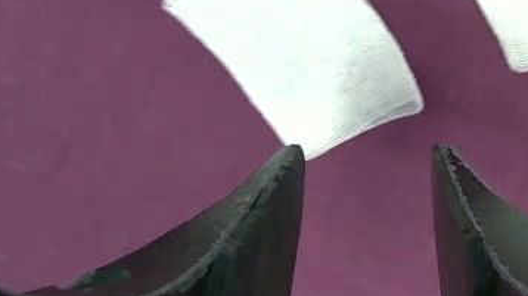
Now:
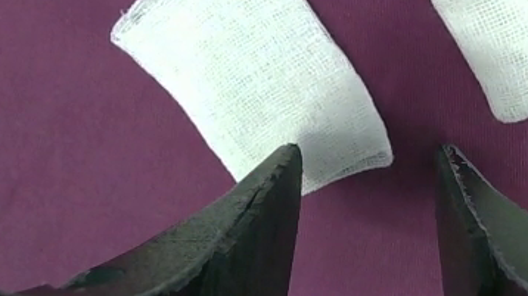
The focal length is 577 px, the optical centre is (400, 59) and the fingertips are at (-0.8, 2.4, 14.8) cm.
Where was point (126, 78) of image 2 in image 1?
[175, 42]
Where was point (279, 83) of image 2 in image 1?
[319, 42]
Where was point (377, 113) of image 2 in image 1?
[407, 66]
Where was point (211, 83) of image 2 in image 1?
[255, 44]
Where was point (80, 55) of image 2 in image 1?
[131, 22]
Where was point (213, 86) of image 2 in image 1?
[257, 47]
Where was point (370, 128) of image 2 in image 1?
[401, 81]
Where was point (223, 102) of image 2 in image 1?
[266, 61]
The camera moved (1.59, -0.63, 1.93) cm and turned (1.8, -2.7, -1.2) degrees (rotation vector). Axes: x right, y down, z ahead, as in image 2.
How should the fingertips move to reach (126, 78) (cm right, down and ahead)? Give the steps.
Same point in image 1: (175, 42)
Lens distortion: small
Without the rotation = (175, 42) rotated by (-1.8, 2.7, 1.2) degrees = (206, 56)
Disparity in x = 206 - 126 = 80 px
Pixels from centre = 206 - 400 = -194 px
Depth = (focal length * move right - pixels from centre * move ahead) / disparity = (577 * 1.59 - (-194) * 1.93) / 80 = (917.43 - (-374.42)) / 80 = 1291.85 / 80 = 16.1 cm
Right of the camera = (x - centre x) * depth / focal length = (126 - 400) * 16.1 / 577 = -7.6 cm
Down from the camera = (y - centre y) * depth / focal length = (78 - 59) * 16.1 / 577 = 0.5 cm
From the fingertips = (right, down, depth) - fingertips = (-7.6, 0.5, 16.1) - (-0.8, 2.4, 14.8) = (-6.8, -1.9, 1.3) cm
Would the fingertips close on that exact spot? no
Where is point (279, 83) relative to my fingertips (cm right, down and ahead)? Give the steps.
Same point in image 1: (319, 42)
Lens distortion: small
Without the rotation = (319, 42) rotated by (-1.8, 2.7, 1.2) degrees = (347, 59)
Disparity in x = 347 - 279 = 68 px
Pixels from centre = 347 - 400 = -53 px
Depth = (focal length * move right - pixels from centre * move ahead) / disparity = (577 * 1.59 - (-53) * 1.93) / 68 = (917.43 - (-102.29)) / 68 = 1019.72 / 68 = 15.0 cm
Right of the camera = (x - centre x) * depth / focal length = (279 - 400) * 15.0 / 577 = -3.1 cm
Down from the camera = (y - centre y) * depth / focal length = (83 - 59) * 15.0 / 577 = 0.6 cm
From the fingertips = (right, down, depth) - fingertips = (-3.1, 0.6, 15.0) - (-0.8, 2.4, 14.8) = (-2.3, -1.8, 0.2) cm
Would the fingertips close on that exact spot? maybe
